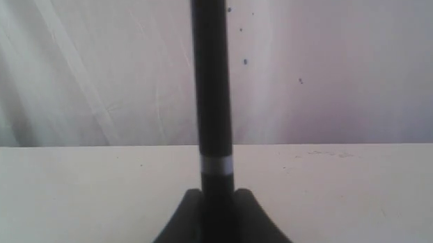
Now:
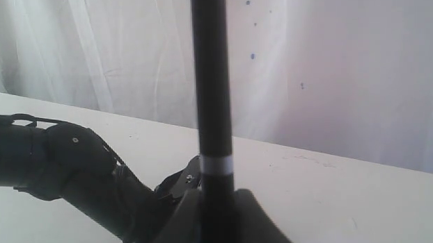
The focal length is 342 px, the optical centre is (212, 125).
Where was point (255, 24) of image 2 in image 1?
[240, 30]
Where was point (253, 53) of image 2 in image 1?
[245, 59]
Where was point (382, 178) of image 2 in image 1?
[402, 159]
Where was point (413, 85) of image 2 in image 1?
[414, 56]
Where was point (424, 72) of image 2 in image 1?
[421, 41]
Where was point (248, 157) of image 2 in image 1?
[259, 163]
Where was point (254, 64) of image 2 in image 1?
[248, 69]
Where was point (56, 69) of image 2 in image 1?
[61, 113]
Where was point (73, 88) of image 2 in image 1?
[80, 129]
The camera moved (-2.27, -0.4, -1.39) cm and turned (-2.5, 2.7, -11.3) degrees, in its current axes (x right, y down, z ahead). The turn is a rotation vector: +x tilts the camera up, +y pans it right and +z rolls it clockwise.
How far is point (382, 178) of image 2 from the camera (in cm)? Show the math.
Same point in image 1: (402, 159)
Lens distortion: small
With the camera's turn undone = (402, 159) rotated by (2.5, -2.7, 11.3) degrees = (372, 177)
Disparity in x = 372 - 382 = -10 px
Pixels from centre = 372 - 212 = 160 px
Depth = (focal length * move right - pixels from centre * move ahead) / disparity = (342 * (-2.27) - 160 * (-1.39)) / (-10) = (-776.34 - (-222.4)) / (-10) = -553.94 / (-10) = 55.4 cm
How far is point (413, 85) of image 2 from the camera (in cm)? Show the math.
Same point in image 1: (414, 56)
Lens distortion: small
With the camera's turn undone = (414, 56) rotated by (2.5, -2.7, 11.3) degrees = (405, 81)
Disparity in x = 405 - 413 = -8 px, too small to triangulate
Estimated depth ≈ 57.7 cm
